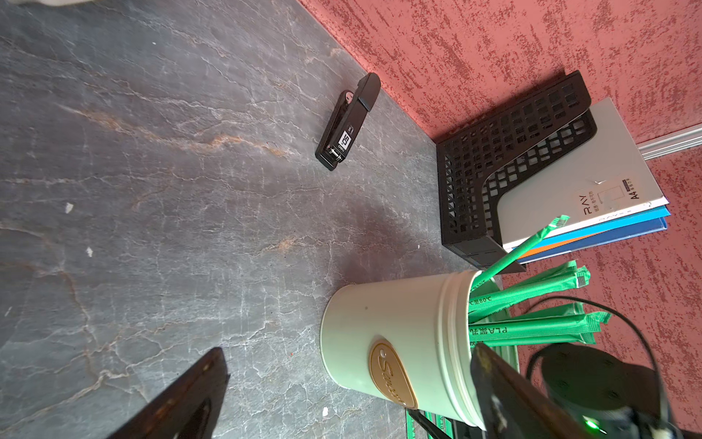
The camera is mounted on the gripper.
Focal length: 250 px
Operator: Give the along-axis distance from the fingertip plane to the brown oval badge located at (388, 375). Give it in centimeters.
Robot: About 6.6 centimeters.
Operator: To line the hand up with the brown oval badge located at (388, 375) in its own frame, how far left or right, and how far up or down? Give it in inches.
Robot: 1.3 inches to the right, 4.6 inches down.
